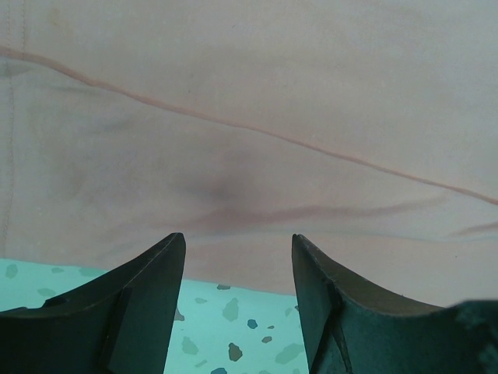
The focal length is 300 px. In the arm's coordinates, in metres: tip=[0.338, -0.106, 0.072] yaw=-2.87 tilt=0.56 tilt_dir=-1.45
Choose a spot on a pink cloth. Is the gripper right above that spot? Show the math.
Pink cloth: at (243, 125)
Spot straight below the gripper: (232, 200)
Gap right in the image ≈ 0.007 m
Gap up in the image ≈ 0.050 m
Image right, in the arm's axes = (cos(yaw), sin(yaw)) = (cos(-2.87), sin(-2.87)) = (-0.963, -0.268)
Image up, in the arm's axes = (-sin(yaw), cos(yaw)) = (0.268, -0.963)
Move = gap right · image right + gap up · image up = 0.007 · (-0.963, -0.268) + 0.050 · (0.268, -0.963) = (0.007, -0.050) m
New position = tip + move = (0.338, -0.106) + (0.007, -0.050) = (0.345, -0.156) m
Distance to move = √(0.007² + (-0.050)²) = 0.050 m
Lined up (within 0.02 m)? 0.050 ≥ 0.02, so no
